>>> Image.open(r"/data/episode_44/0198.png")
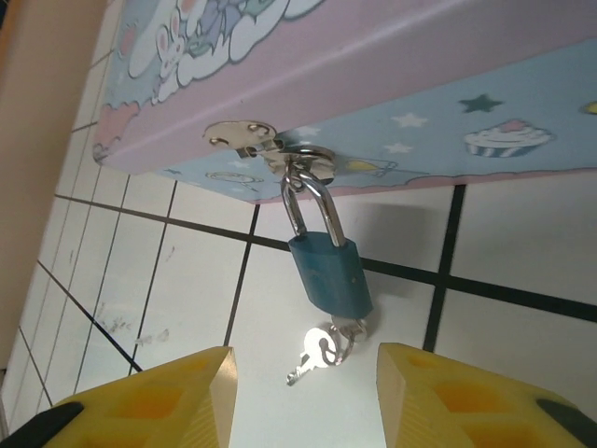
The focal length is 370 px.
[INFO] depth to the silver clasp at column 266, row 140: 3.5 inches.
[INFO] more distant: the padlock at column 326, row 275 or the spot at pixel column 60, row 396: The spot at pixel column 60, row 396.
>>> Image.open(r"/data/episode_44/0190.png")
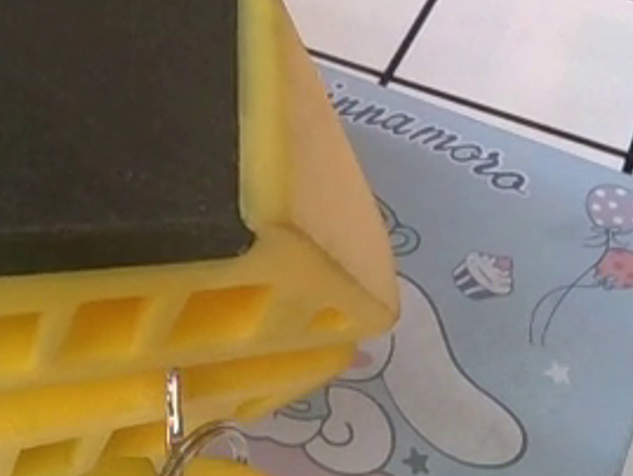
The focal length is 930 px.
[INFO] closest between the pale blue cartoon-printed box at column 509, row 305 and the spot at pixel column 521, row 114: The pale blue cartoon-printed box at column 509, row 305.
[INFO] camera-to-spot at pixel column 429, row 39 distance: 16.4 inches.
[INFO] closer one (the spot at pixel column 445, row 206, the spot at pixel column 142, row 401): The spot at pixel column 142, row 401.
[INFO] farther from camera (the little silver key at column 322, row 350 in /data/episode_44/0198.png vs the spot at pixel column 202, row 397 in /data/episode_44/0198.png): The little silver key at column 322, row 350 in /data/episode_44/0198.png.
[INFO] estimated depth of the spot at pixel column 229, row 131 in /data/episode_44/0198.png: 3.4 inches.
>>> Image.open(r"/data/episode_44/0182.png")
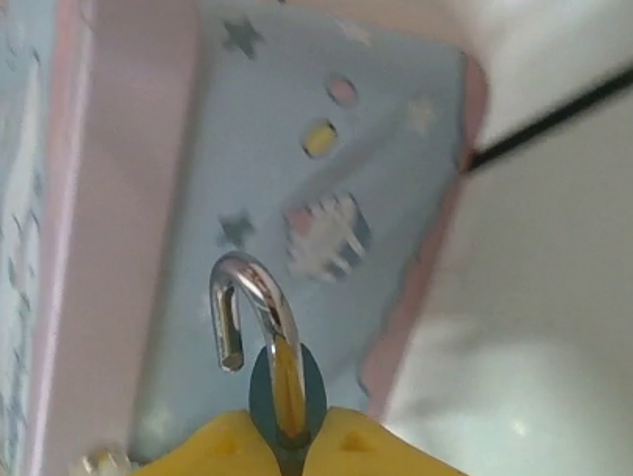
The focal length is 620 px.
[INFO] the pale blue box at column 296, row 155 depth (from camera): 3.9 inches.
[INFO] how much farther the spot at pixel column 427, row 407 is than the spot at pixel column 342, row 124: 1.1 inches.
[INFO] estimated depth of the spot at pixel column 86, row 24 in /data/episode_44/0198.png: 24.3 inches.
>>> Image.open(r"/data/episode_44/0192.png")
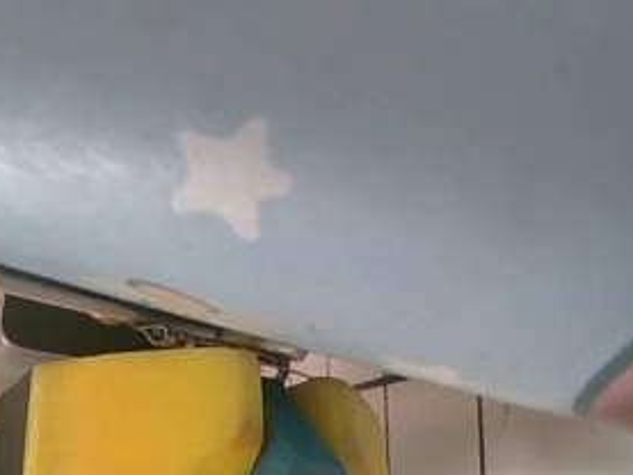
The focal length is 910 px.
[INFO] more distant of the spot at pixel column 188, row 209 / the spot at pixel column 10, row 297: The spot at pixel column 10, row 297.
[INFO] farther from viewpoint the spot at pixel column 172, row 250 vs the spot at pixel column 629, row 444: The spot at pixel column 629, row 444.
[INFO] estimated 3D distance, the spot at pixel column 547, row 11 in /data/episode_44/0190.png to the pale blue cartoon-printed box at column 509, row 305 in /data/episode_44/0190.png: 9.1 inches.
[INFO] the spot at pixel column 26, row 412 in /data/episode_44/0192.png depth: 4.9 inches.
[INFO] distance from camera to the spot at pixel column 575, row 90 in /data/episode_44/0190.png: 15.9 inches.
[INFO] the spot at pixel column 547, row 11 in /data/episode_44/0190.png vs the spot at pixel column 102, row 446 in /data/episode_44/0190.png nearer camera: The spot at pixel column 102, row 446 in /data/episode_44/0190.png.
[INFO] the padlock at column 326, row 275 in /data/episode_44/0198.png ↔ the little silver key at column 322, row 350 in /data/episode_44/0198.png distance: 1.7 inches.
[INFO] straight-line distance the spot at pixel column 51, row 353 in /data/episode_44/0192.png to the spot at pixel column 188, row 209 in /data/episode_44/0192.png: 5.1 inches.
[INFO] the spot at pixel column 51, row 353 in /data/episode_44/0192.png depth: 7.5 inches.
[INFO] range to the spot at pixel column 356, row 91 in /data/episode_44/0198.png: 2.5 inches.
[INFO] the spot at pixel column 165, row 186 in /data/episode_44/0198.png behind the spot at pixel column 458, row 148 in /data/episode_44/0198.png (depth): 7.2 inches.
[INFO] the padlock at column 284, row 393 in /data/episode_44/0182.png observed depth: 3.3 inches.
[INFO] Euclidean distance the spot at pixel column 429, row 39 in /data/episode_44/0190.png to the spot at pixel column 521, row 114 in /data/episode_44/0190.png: 2.2 inches.
